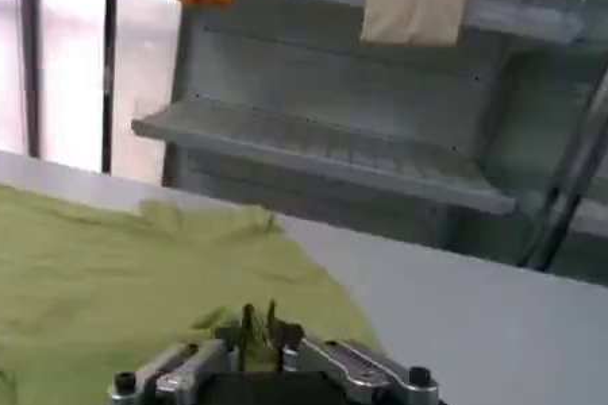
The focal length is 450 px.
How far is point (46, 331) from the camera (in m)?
0.286
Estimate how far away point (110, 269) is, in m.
0.367
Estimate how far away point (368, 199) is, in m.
1.378
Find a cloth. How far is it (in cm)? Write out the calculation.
Location: (414, 11)
Endpoints: (365, 14), (462, 14)
Span in pixels = 462 − 365 = 97 px
Real span ≈ 18.7 cm
Distance from the camera = focal length × real span / span in pixels = 450 × 18.7 / 97 = 86.8 cm
